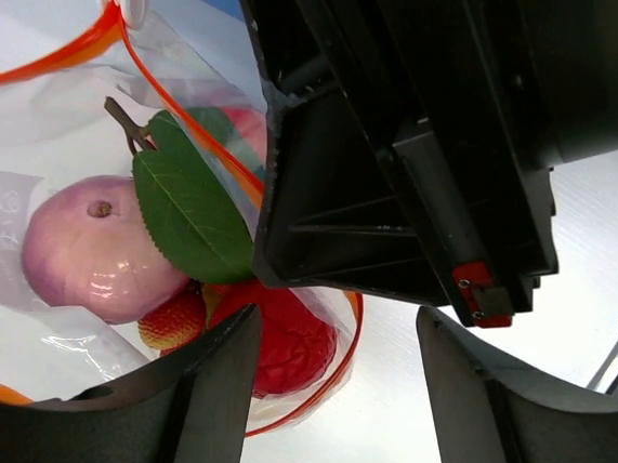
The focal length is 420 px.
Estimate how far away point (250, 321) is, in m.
0.13
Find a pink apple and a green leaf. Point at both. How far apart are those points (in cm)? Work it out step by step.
Pink apple: at (92, 254), depth ≈ 18.1 cm
Green leaf: at (196, 211), depth ≈ 18.6 cm
Difference in the image plane ≈ 4.7 cm
Depth difference = 18.6 − 18.1 = 0.5 cm
Distance = √(difference in the image plane² + depth difference²) = √(4.7² + 0.5²) = 4.7 cm
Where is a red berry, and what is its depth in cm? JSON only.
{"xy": [287, 346], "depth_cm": 19.1}
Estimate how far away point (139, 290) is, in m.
0.19
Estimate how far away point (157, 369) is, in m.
0.09
